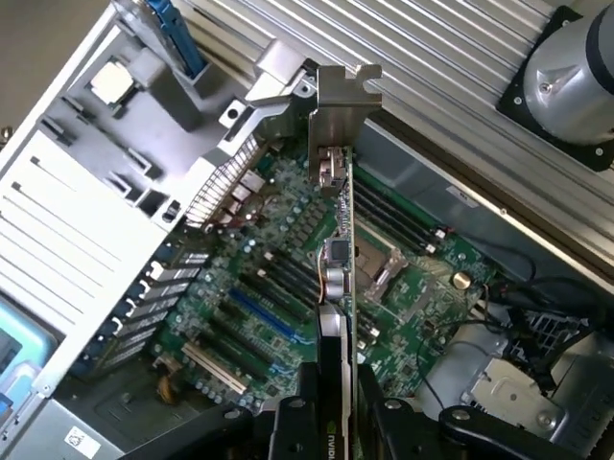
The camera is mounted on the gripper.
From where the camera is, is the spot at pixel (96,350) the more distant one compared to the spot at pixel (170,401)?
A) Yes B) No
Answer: B) No
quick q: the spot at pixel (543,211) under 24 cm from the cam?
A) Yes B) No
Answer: B) No
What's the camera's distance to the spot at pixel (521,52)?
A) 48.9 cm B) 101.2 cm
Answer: A) 48.9 cm
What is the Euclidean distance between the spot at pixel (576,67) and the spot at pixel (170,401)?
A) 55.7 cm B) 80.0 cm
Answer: A) 55.7 cm
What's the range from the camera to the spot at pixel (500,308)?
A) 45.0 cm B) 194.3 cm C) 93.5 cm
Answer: A) 45.0 cm
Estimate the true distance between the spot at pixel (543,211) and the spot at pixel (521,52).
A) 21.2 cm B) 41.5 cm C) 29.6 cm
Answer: A) 21.2 cm
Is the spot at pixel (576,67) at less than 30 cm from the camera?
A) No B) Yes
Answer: A) No
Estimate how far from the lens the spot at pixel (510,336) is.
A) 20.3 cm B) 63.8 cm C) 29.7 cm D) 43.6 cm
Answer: D) 43.6 cm
